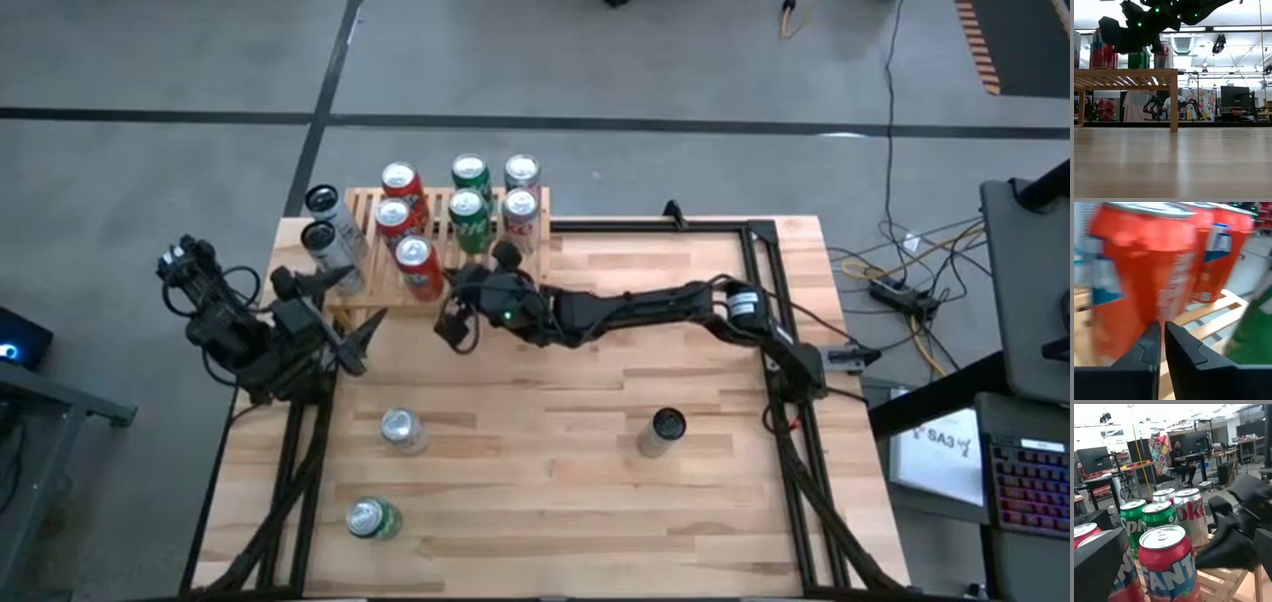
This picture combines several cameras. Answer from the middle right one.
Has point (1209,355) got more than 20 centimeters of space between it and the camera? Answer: No.
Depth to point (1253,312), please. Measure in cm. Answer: 14.1 centimeters.
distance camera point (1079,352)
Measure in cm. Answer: 14.6 centimeters.
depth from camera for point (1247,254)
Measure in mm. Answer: 4746 millimeters.
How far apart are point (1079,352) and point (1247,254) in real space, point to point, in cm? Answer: 513.7 centimeters.
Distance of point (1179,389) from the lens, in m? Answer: 0.077 meters.
